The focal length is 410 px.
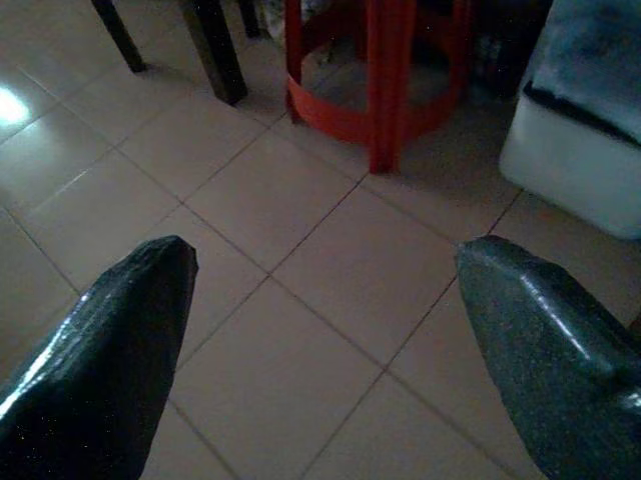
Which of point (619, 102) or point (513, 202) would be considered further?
point (513, 202)

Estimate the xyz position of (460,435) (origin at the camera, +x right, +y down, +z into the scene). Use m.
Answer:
(0.220, 0.317, 0.640)

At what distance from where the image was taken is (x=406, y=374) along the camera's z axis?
694 millimetres

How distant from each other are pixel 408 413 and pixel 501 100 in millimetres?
732

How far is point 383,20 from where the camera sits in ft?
1.990

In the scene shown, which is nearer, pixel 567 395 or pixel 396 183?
pixel 567 395

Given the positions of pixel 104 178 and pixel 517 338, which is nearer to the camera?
pixel 517 338

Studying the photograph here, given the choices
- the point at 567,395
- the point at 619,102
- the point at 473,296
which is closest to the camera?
the point at 567,395

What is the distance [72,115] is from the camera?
1079 mm

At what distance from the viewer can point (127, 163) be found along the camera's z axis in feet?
3.187

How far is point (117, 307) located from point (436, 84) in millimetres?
1037

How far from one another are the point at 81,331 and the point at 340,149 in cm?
89.8

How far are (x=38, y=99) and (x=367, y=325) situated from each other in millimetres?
1105

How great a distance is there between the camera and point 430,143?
0.916 meters

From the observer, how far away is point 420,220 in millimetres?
830

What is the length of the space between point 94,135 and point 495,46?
986 millimetres

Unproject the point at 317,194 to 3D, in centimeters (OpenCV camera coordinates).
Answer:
(-0.8, -9.1, 88.1)

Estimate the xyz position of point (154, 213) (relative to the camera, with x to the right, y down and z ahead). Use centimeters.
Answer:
(-37.1, -5.0, 89.5)

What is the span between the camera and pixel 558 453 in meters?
0.065

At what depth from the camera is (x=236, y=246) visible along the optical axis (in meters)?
0.842

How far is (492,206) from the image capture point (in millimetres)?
830

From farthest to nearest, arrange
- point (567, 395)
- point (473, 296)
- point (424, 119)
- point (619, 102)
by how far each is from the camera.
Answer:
point (424, 119) → point (619, 102) → point (473, 296) → point (567, 395)

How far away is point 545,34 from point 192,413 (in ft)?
3.024
